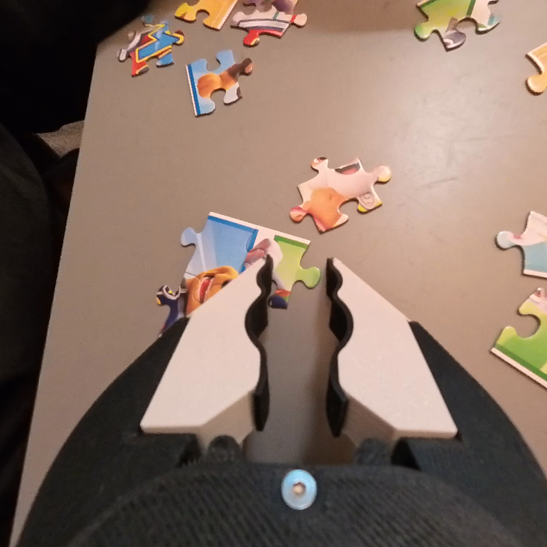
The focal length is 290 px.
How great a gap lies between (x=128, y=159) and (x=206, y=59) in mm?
87

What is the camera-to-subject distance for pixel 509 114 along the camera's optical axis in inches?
5.89

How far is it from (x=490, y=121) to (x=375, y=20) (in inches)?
3.89

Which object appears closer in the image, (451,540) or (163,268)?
(451,540)

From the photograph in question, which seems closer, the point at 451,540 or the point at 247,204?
the point at 451,540

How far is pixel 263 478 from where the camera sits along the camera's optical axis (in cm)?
5.0

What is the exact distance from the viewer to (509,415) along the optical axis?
0.118 m

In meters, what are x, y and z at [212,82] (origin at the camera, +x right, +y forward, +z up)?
(-0.038, 0.204, 0.125)

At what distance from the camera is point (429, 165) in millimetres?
155

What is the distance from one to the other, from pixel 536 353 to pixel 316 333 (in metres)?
0.100

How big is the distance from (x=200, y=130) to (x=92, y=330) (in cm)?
14.0

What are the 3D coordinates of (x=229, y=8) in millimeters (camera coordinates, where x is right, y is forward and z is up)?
(-29, 217, 184)

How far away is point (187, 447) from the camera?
6.1 centimetres

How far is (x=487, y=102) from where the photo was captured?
0.154 metres

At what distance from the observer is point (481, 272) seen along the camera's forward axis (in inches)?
5.31

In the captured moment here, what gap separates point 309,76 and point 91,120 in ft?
0.506

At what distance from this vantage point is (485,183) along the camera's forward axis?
0.474 ft

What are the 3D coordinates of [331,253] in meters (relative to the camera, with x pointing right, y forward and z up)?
(0.033, 0.157, 0.010)

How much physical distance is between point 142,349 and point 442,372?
0.508 feet

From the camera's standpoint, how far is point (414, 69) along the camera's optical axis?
0.559ft
